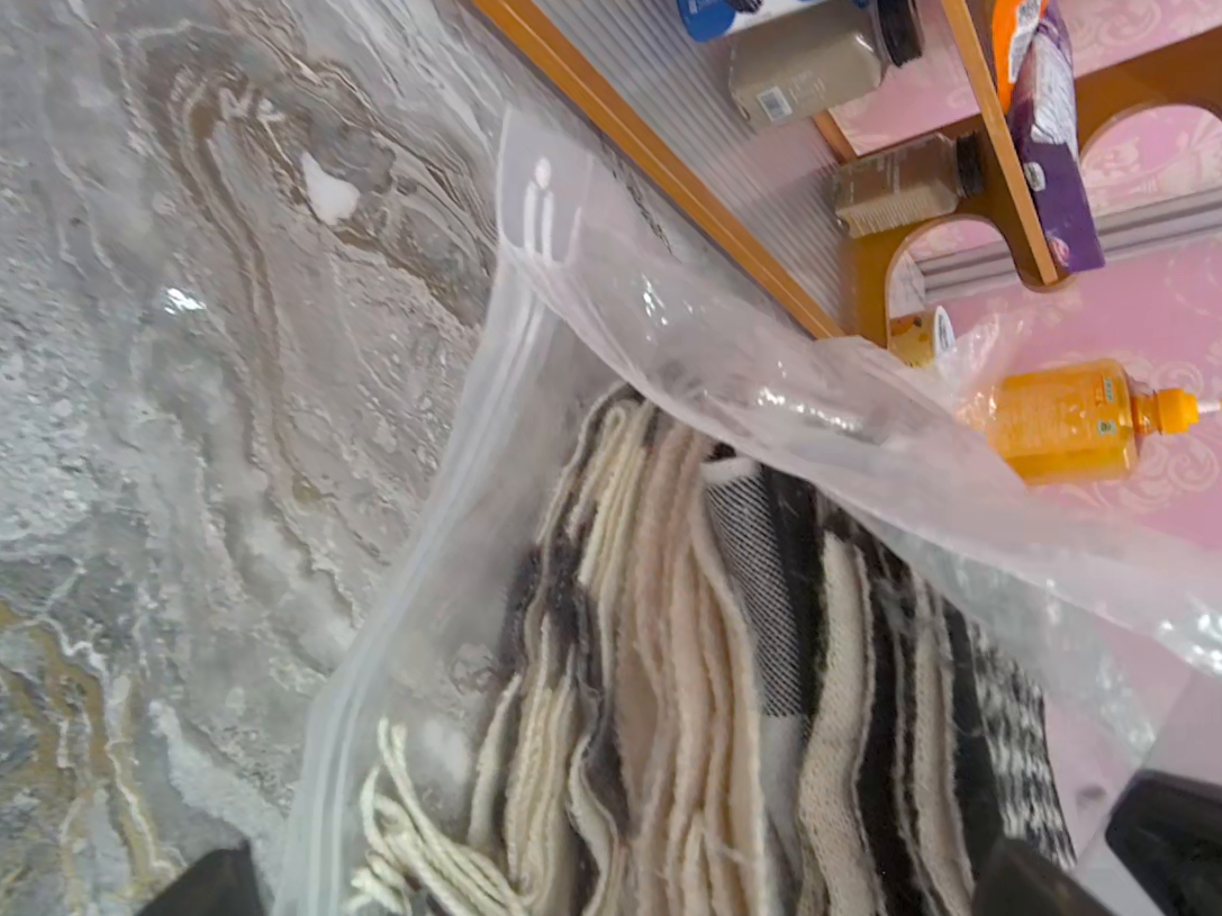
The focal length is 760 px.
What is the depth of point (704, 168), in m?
0.447
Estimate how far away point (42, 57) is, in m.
0.183
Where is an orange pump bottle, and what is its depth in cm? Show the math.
Position in the image: (1067, 422)
Endpoints: (1099, 359), (1121, 477)
Size in the image = √((1121 - 1099)² + (477 - 359)²) = 120 px
Real size ≈ 9.6 cm
Depth = focal length · real size / size in the image = 760 · 9.6 / 120 = 60.8 cm
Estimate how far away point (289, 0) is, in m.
0.241
